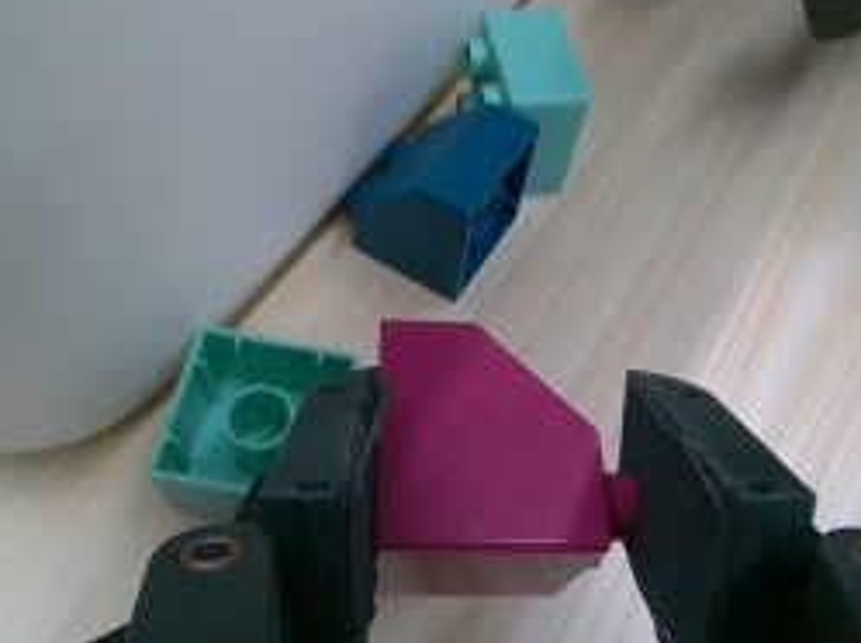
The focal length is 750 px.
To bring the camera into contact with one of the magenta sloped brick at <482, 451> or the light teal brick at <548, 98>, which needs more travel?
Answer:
the light teal brick
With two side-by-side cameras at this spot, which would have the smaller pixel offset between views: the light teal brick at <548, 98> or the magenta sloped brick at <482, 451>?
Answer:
the light teal brick
